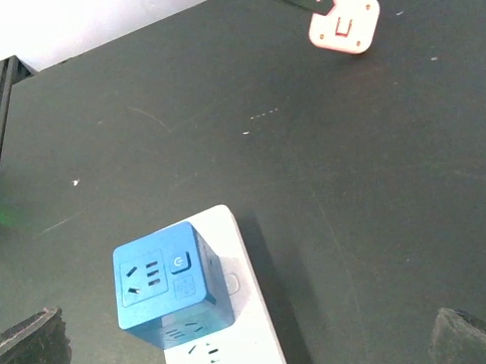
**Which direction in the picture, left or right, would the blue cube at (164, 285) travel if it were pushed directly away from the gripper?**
left

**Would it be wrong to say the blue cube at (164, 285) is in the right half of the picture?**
yes

